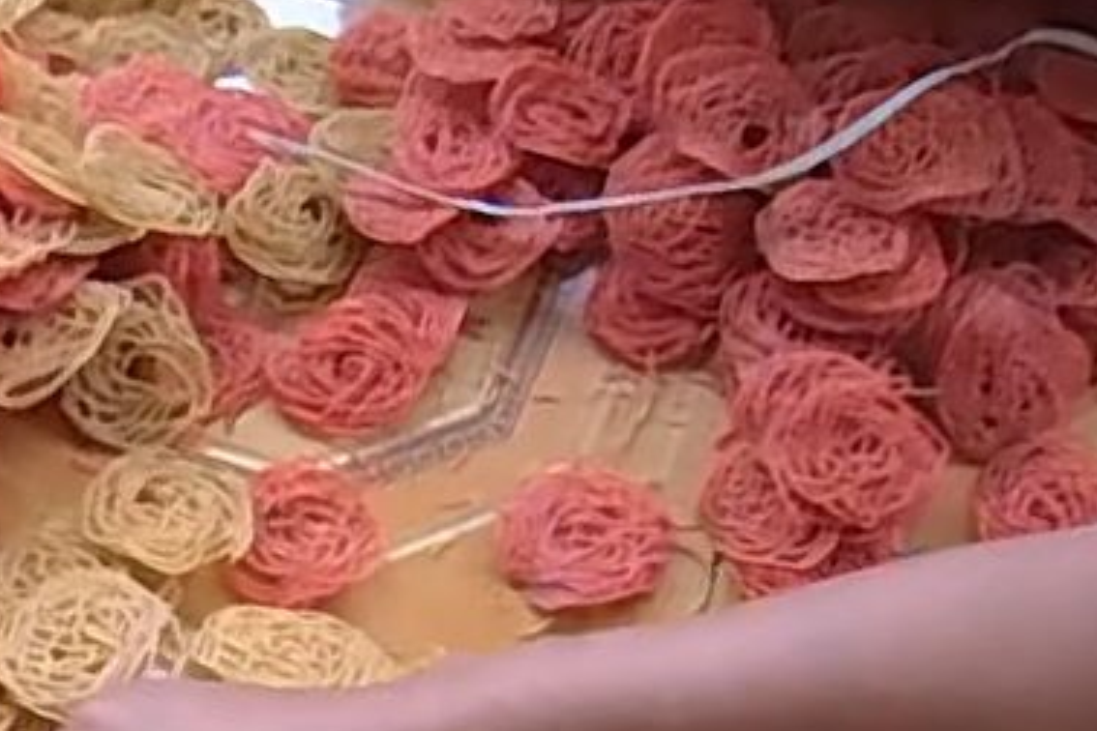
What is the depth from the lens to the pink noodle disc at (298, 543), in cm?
61.4
